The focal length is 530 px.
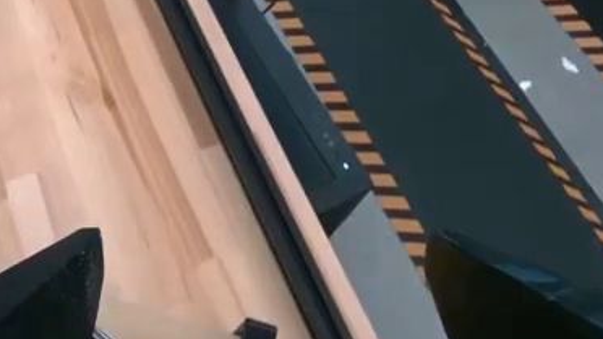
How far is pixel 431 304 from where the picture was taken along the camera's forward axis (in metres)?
1.26

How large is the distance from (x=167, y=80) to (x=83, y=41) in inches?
3.01

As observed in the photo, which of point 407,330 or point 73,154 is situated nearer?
point 73,154

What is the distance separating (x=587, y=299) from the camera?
8.1cm

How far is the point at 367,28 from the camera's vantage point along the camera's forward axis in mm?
1546

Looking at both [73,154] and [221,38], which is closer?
[73,154]

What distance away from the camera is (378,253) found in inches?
50.35

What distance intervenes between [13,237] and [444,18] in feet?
4.97

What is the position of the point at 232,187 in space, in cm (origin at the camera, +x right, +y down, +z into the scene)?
(-5.1, 1.3, 38.1)

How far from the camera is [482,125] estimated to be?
4.909ft

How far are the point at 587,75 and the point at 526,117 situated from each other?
0.903 ft

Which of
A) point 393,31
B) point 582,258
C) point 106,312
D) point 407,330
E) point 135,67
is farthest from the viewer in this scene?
point 393,31

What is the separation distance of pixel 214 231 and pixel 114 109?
121 millimetres

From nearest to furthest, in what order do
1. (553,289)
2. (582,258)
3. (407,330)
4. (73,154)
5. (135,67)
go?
(553,289), (73,154), (135,67), (407,330), (582,258)

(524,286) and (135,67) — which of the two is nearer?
(524,286)

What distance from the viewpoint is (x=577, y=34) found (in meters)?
1.71

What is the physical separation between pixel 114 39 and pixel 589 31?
169.4 centimetres

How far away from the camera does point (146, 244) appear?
13.93 inches

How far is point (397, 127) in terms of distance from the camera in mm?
1432

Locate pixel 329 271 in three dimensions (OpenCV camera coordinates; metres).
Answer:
(0.018, 0.070, 0.370)

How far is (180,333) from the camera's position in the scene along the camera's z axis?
207 millimetres

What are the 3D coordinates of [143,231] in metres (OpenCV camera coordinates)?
(-0.111, 0.043, 0.356)

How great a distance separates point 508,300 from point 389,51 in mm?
1500
